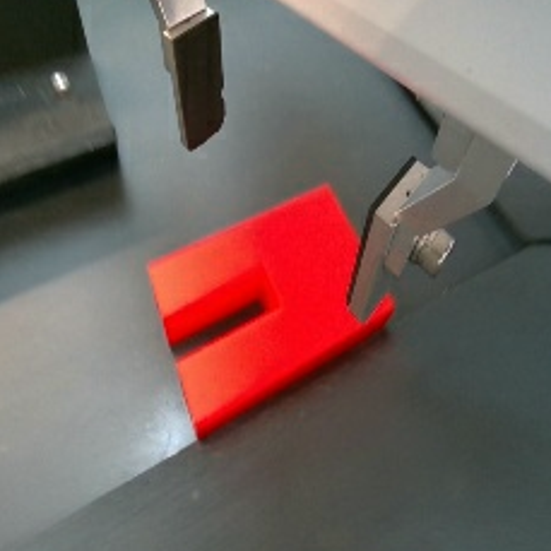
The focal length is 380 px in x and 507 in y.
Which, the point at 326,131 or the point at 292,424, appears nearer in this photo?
the point at 292,424

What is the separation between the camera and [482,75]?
2.51 inches

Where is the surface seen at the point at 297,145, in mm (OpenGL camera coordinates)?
(14, 64, -248)

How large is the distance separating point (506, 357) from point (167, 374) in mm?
145

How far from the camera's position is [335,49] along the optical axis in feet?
0.965

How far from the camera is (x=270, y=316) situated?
170mm

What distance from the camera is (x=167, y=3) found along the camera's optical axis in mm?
133

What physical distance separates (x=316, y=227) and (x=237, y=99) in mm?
110

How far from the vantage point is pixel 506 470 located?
0.111 m

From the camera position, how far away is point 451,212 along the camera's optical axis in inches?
3.91

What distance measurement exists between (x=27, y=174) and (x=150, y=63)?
11.8 centimetres

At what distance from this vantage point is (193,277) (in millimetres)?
173

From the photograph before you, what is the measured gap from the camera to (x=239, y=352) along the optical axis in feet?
0.530

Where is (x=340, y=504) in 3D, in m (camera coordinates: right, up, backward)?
(0.020, -0.053, -0.116)

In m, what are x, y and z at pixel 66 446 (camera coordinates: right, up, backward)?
(-0.092, -0.057, -0.160)

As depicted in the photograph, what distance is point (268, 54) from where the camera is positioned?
0.283 metres

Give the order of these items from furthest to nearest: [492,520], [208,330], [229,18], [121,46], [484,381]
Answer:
[229,18] → [121,46] → [208,330] → [484,381] → [492,520]

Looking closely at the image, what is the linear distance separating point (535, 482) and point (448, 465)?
0.021 meters

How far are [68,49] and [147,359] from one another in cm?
17.7

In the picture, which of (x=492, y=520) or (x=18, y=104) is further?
(x=18, y=104)

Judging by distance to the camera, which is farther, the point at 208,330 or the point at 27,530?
the point at 208,330

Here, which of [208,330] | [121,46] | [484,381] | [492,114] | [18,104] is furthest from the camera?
[121,46]

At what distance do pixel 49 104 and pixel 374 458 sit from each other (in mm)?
239
